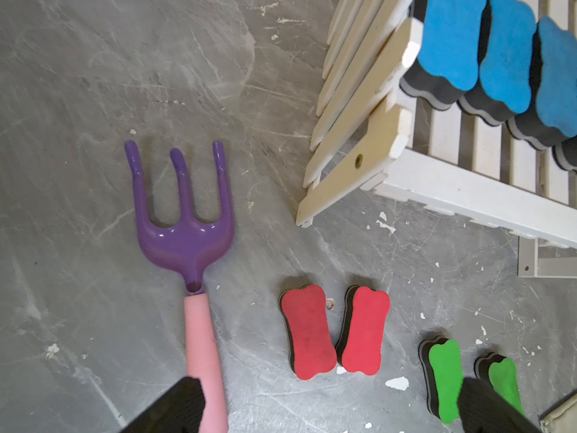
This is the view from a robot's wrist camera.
Report the distance the red eraser at <312, 352> lies ahead of the fingertips along the gripper's heading. No need to be exact.
Answer: 0.10 meters in the pointing direction.
Estimate how far the purple garden fork at <181, 248> sits to the left or right of the gripper tips. No need to be exact.
Answer: Around 0.12 meters left.
How far forward along the approach axis does the purple garden fork at <181, 248> sit relative to the gripper's fingertips? No need to be exact.
Answer: Still 0.13 meters.
By how much, and which way, is the red eraser at <312, 352> off to the side of the gripper? No need to be exact.
Answer: From here, 0.01 meters left.
